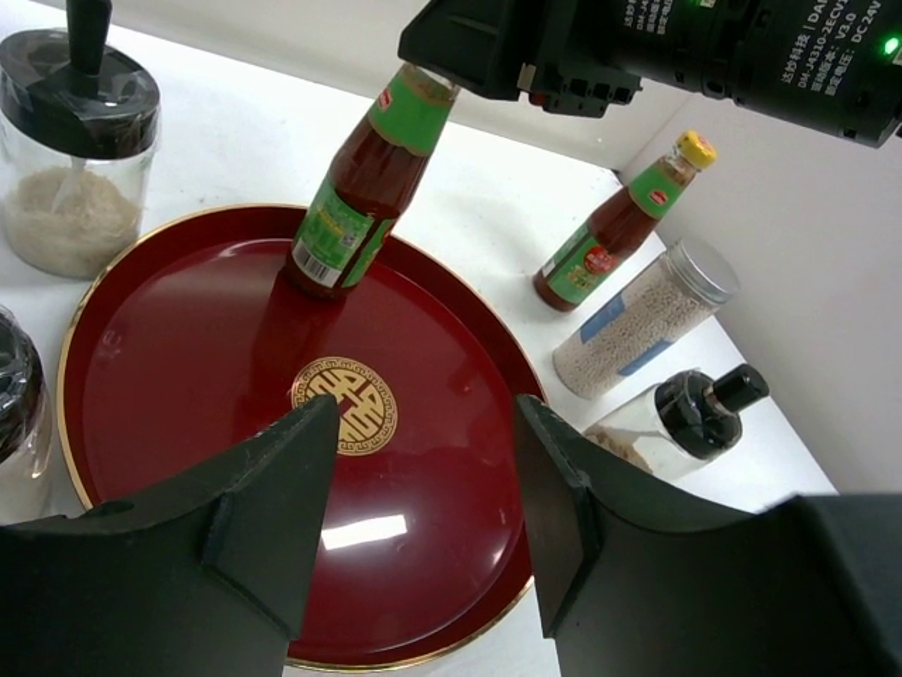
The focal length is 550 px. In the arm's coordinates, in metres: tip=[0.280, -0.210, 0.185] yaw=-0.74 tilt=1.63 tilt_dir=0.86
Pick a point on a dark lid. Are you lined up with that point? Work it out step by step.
Dark lid: at (79, 98)
Where the gripper would land if it went straight down: (253, 595)
Offset right in the image ~ -0.143 m
Offset up in the image ~ 0.151 m
Image right, in the arm's axes = (cos(yaw), sin(yaw)) = (cos(-0.74), sin(-0.74)) = (0.738, -0.674)
Image up, in the arm's axes = (-sin(yaw), cos(yaw)) = (0.674, 0.738)
Move = offset right * image right + offset up * image up = -0.143 * (0.738, -0.674) + 0.151 * (0.674, 0.738) = (-0.004, 0.208) m
New position = tip + move = (0.280, -0.210) + (-0.004, 0.208) = (0.276, -0.002) m
Distance to move = sqrt((-0.004)**2 + 0.208**2) = 0.208 m
Lined up (within 0.02 m)? 0.208 >= 0.02, so no
